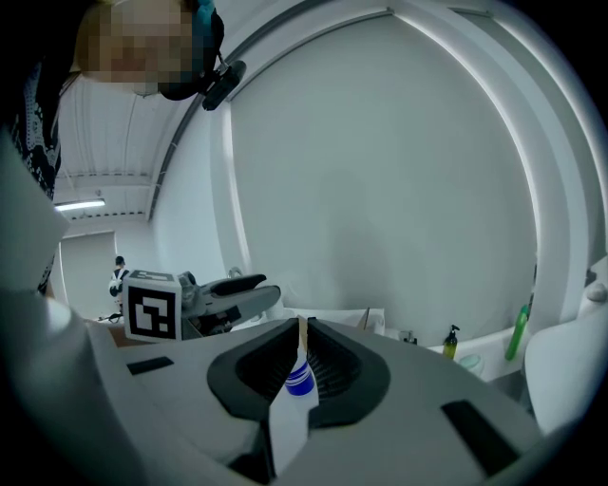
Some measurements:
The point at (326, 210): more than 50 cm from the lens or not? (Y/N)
Y
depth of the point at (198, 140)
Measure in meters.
0.907
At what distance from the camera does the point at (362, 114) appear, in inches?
19.4
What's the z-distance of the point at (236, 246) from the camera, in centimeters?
87.8
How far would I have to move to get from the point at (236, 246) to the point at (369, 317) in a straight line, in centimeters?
83.2
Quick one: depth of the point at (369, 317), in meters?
0.385
